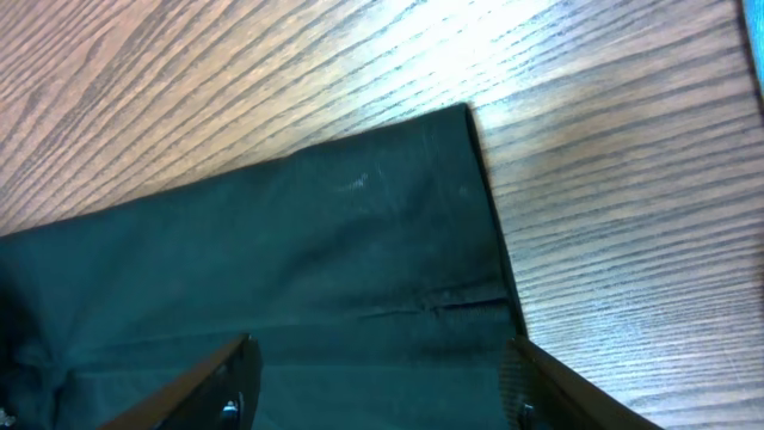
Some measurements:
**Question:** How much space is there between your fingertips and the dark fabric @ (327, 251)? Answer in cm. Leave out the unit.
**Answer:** 13.0

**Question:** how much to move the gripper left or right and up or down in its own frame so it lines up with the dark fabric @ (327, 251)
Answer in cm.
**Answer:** left by 3.0, then down by 4.0

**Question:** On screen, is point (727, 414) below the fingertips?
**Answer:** yes

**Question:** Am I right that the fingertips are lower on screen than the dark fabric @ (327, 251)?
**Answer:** yes

